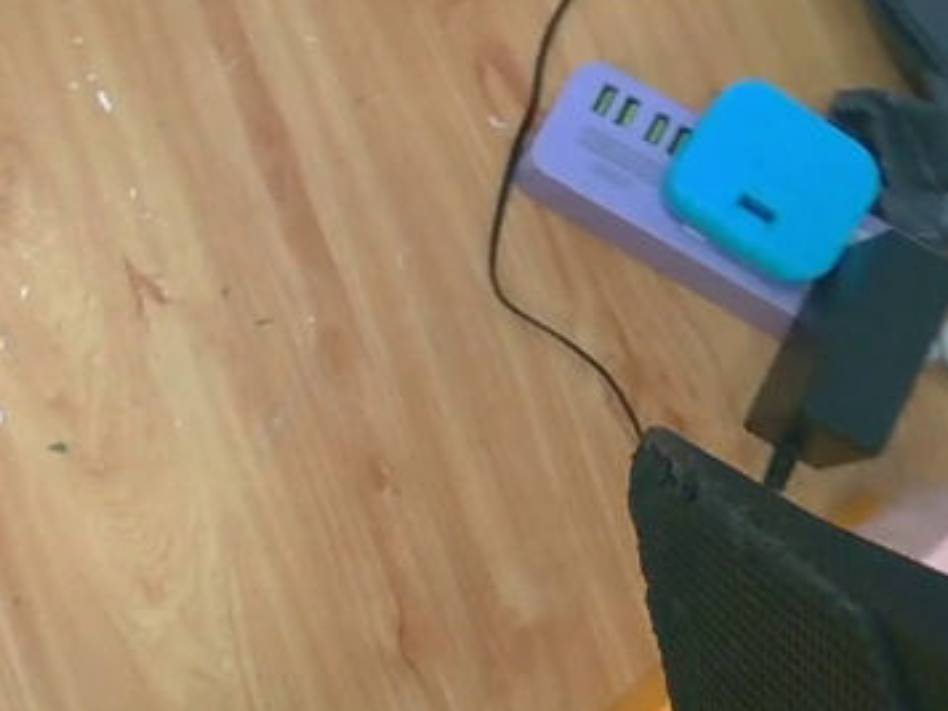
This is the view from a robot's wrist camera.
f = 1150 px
Input: Suppose a fan blew on the black adapter from the side that faces the centre of the picture. Which way would it get pushed, left or right?
1. left
2. right
Output: 2
Input: If the purple strip were pushed toward the right edge of the photo, would it get horizontally farther from the blue plug?
1. yes
2. no
Output: 2
Input: Looking at this photo's reflection in a mirror, which side of the picture is the black adapter on, right or left?
1. right
2. left
Output: 2
Input: Does nudging the blue plug toward the right edge of the picture mean closing in on the purple strip sideways?
1. yes
2. no
Output: 2
Input: Cropping away the upper part of the picture bit by bit, which of the purple strip or the black adapter is the last to remain?
1. the black adapter
2. the purple strip
Output: 1
